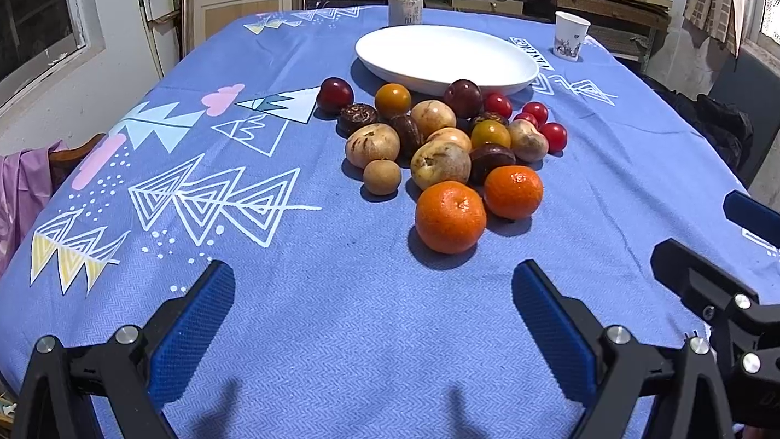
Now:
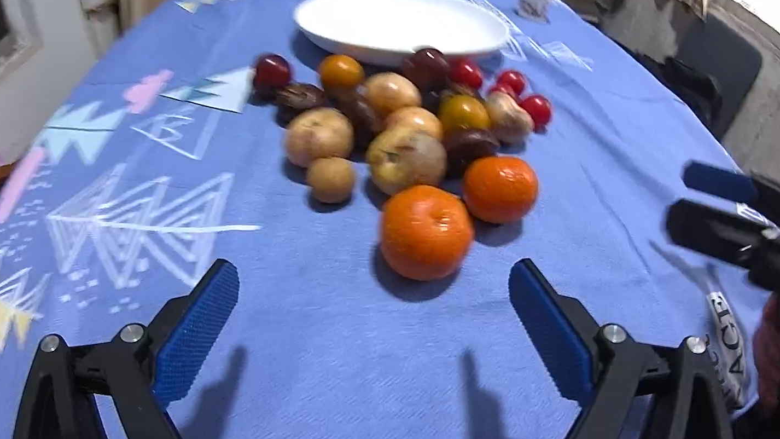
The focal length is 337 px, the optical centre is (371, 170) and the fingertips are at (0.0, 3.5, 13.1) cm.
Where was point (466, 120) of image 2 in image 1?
[490, 138]
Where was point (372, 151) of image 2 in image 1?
[414, 157]
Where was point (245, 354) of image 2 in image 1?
[301, 297]
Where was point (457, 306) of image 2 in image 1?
[471, 275]
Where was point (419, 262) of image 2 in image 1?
[443, 235]
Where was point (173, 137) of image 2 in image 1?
[248, 137]
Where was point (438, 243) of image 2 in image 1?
[458, 220]
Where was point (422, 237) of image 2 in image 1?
[446, 215]
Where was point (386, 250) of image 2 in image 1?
[419, 226]
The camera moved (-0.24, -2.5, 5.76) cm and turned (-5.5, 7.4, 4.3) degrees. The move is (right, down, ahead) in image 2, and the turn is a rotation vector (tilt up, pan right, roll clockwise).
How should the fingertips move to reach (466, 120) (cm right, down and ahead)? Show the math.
In image 1: (490, 138)
Lens distortion: too large to triangulate
Depth ≈ 23.0 cm
Right of the camera ≈ 6.7 cm
Down from the camera ≈ -3.5 cm
From the fingertips = (right, down, depth) - fingertips = (6.7, -3.5, 23.0) - (0.0, 3.5, 13.1) = (6.7, -7.0, 9.9) cm
Between the fingers? no
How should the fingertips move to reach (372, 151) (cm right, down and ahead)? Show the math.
In image 1: (414, 157)
Lens distortion: small
Without the rotation = (414, 157) rotated by (5.5, -7.4, -4.3) degrees = (368, 123)
Parallax in y = 123 - 151 = -28 px
Pixels from centre = 123 - 170 = -47 px
Depth = (focal length * move down - pixels from centre * move ahead) / parallax = (337 * (-2.5) - (-47) * 5.76) / (-28) = (-842.5 - (-270.72)) / (-28) = -571.78 / (-28) = 20.4 cm
Right of the camera = (x - centre x) * depth / focal length = (372 - 371) * 20.4 / 337 = 0.1 cm
Down from the camera = (y - centre y) * depth / focal length = (151 - 170) * 20.4 / 337 = -1.2 cm
From the fingertips = (right, down, depth) - fingertips = (0.1, -1.2, 20.4) - (0.0, 3.5, 13.1) = (0.1, -4.7, 7.3) cm
Between the fingers? no
